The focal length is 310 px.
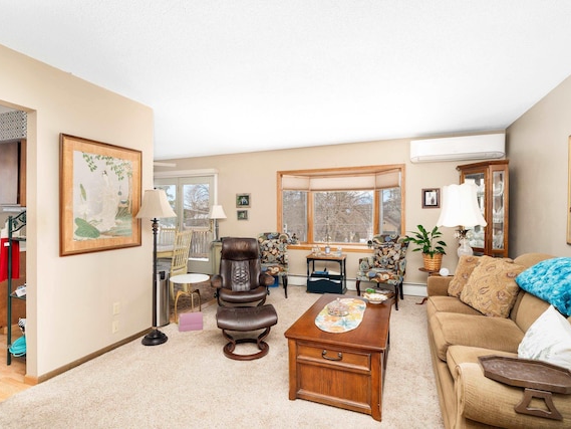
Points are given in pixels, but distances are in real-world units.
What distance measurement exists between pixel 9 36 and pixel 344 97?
2762 millimetres

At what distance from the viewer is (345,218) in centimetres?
577

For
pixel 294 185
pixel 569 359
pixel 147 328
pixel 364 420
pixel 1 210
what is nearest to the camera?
pixel 569 359

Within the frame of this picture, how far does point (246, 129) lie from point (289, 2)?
2738 mm

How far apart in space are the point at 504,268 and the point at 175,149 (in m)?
5.30

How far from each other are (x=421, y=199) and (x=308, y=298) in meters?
2.40

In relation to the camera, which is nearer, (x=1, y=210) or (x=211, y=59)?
(x=211, y=59)

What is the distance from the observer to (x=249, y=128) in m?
4.39

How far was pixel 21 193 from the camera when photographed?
3.45 meters

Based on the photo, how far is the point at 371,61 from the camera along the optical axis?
8.22ft

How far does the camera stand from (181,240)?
14.1 ft

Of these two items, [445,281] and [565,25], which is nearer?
[565,25]

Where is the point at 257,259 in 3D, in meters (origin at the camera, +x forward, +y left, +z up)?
(4.19, 0.38, -0.60)

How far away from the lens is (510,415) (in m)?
1.30

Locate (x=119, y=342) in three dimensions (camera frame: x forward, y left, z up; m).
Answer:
(3.09, 1.67, -1.28)

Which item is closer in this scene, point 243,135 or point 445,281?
point 445,281

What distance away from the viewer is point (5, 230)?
3691 mm

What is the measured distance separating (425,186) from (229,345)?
383 centimetres

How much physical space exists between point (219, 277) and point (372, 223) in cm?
299

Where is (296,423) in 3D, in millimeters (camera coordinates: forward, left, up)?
(2000, -68, -1328)

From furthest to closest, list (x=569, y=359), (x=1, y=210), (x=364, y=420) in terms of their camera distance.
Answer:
1. (x=1, y=210)
2. (x=364, y=420)
3. (x=569, y=359)

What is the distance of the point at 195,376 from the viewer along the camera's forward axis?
2.55 m

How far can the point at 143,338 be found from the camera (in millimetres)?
3286
